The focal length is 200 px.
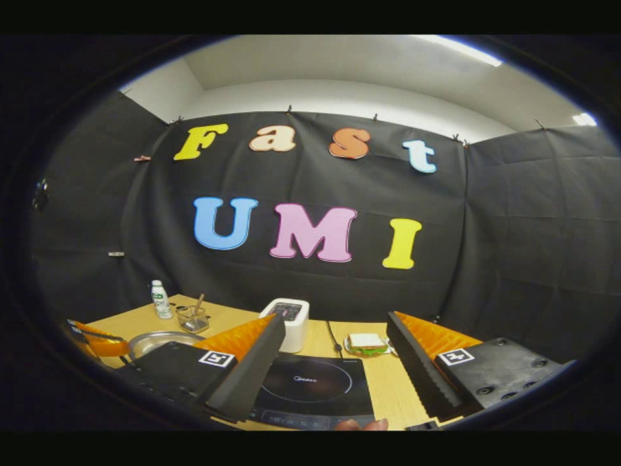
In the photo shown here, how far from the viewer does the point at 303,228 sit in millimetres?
839

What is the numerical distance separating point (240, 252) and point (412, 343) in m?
0.864

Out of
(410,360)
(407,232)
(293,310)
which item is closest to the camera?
(410,360)

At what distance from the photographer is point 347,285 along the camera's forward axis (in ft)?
2.685

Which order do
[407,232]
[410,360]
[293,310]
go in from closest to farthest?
[410,360] → [293,310] → [407,232]

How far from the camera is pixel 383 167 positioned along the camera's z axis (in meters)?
0.829

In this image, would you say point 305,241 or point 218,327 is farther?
point 305,241

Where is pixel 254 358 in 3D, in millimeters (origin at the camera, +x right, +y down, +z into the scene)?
(-32, 71, 76)

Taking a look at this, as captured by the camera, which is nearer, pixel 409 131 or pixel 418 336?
pixel 418 336

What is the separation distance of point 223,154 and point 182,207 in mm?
382

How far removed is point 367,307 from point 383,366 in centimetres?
42.4

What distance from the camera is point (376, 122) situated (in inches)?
33.35

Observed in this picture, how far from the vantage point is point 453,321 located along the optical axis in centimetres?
69.9

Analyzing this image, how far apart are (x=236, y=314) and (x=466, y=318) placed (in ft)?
3.644

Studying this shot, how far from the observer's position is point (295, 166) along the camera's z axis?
33.66 inches

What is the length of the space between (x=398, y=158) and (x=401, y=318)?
93.6cm

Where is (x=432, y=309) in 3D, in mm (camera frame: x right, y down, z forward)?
(626, 442, 795)

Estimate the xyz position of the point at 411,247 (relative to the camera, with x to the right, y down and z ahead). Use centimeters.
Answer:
(45.7, 6.9, 80.5)

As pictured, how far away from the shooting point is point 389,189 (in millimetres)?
820

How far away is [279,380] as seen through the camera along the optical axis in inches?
12.00

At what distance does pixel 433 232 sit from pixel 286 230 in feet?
2.258

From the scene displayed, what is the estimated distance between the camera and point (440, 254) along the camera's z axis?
0.795 meters

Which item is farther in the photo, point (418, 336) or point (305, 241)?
point (305, 241)
